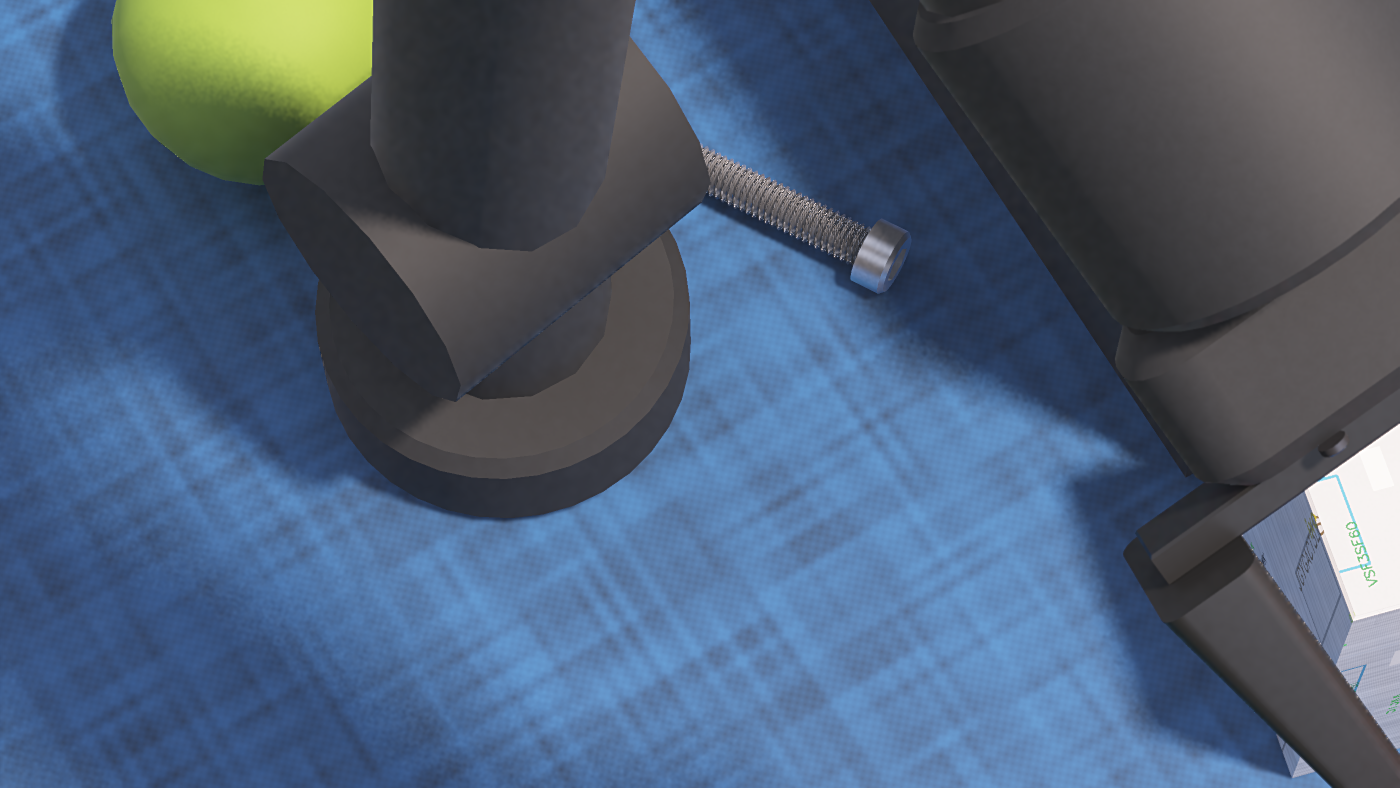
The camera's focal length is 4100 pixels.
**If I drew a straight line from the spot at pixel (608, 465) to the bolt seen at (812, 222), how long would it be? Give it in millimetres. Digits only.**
91

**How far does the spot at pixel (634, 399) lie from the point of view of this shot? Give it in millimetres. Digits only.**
1058

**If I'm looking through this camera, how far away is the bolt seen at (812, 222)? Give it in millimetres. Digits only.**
1102

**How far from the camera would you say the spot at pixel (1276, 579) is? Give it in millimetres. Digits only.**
1010

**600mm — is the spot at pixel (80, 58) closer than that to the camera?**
no

